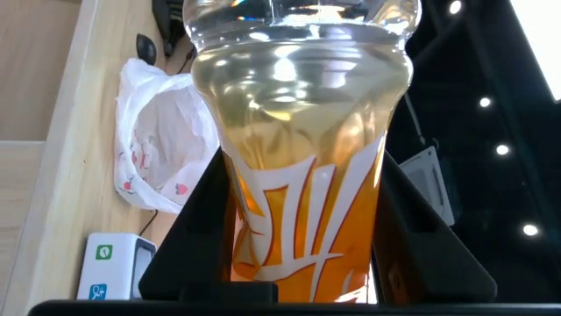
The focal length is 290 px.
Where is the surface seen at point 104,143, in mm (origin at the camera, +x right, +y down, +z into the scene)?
(-256, -22, 424)

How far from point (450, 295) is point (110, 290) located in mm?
386

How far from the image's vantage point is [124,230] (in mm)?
543

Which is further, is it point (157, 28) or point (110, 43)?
point (157, 28)

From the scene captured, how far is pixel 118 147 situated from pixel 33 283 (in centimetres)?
22.7

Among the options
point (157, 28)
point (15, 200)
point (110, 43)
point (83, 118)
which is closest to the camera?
point (15, 200)

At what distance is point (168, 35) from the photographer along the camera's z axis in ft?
2.98

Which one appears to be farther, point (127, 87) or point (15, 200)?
point (127, 87)

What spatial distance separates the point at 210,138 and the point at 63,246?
1.393ft

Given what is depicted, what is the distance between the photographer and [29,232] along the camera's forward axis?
273 mm

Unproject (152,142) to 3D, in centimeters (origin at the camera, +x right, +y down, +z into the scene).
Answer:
(-31.8, -4.0, 73.4)

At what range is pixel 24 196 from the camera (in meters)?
0.28

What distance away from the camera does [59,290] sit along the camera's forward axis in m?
0.31

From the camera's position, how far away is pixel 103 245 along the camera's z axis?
0.36m

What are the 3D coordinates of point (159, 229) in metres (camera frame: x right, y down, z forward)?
(-0.303, 0.185, 0.741)

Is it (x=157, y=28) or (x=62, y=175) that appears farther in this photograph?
(x=157, y=28)

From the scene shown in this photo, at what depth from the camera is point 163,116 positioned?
728 mm

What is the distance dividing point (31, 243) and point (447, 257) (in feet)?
1.14

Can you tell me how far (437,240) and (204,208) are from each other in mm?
66

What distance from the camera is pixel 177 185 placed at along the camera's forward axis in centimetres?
66.4

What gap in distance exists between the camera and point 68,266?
1.069ft

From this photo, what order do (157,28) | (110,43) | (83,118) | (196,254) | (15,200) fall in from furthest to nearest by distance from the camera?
(157,28) > (110,43) > (83,118) > (15,200) > (196,254)

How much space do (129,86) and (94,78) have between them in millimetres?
87
